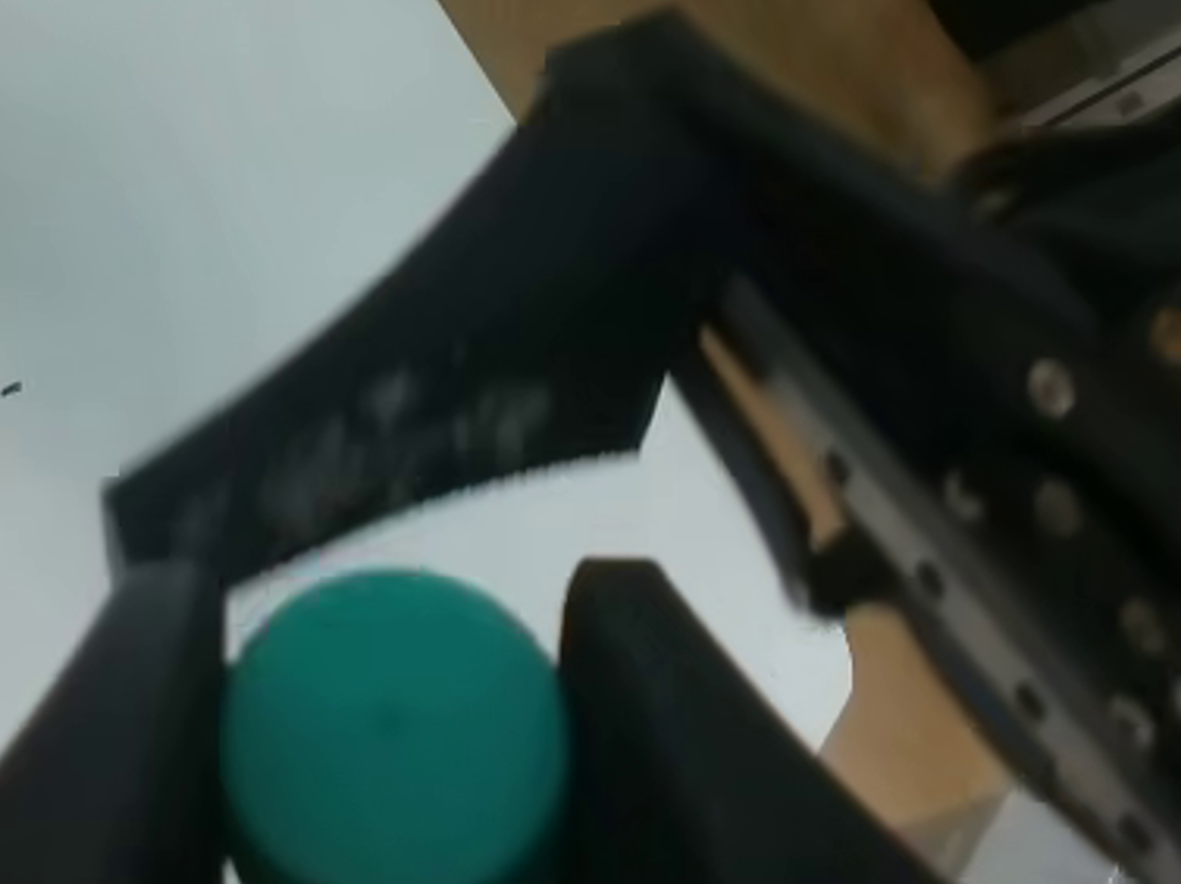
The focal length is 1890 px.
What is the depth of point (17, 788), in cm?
9.2
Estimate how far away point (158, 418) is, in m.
0.46
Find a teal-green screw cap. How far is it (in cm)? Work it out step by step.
Position in the image: (393, 710)
Opposite edges: (223, 774), (565, 774)
Size in the image = 565 - 223 = 342 px
True size ~ 1.9 cm
Depth = focal length * true size / size in the image = 1890 * 1.9 / 342 = 10.5 cm
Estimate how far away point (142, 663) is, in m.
0.10
